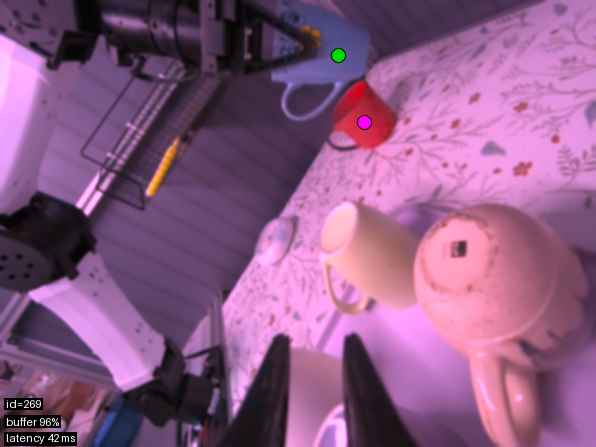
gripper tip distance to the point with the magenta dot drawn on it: 43.0 cm
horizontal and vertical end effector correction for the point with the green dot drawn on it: Right: 2.8 cm, then up: 6.5 cm
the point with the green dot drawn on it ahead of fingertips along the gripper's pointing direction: 27.9 cm
